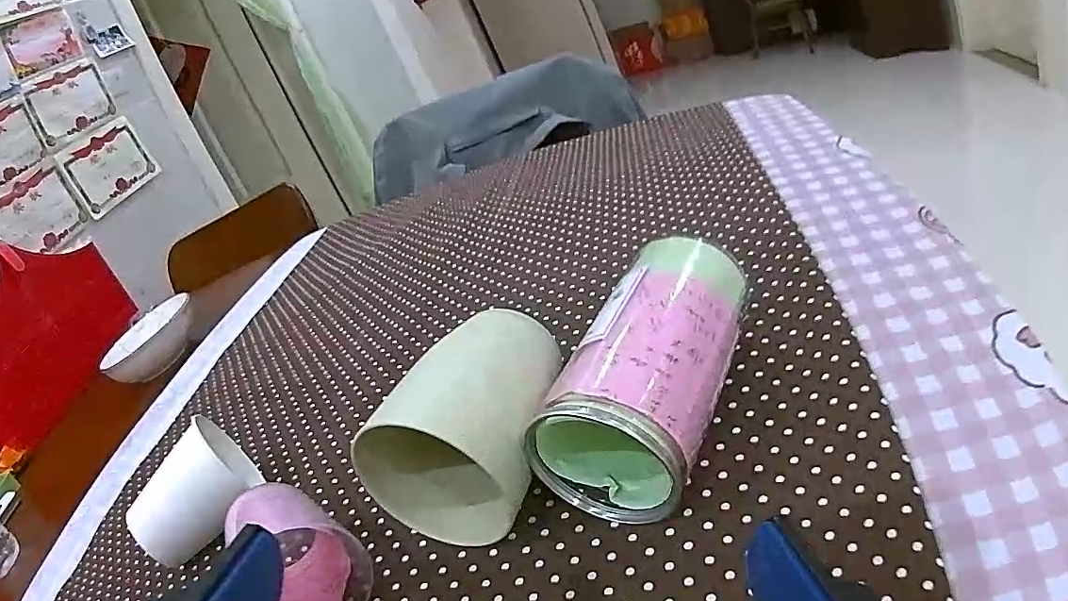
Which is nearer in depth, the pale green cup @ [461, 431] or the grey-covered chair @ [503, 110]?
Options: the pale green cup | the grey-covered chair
the pale green cup
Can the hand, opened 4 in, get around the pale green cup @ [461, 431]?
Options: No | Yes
Yes
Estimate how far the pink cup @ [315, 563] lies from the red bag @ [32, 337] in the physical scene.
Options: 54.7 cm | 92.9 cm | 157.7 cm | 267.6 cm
92.9 cm
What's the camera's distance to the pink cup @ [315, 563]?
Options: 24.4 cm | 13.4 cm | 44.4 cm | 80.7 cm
24.4 cm
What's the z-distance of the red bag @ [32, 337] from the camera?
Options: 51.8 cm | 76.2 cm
76.2 cm
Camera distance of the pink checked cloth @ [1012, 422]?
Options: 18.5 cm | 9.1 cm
18.5 cm
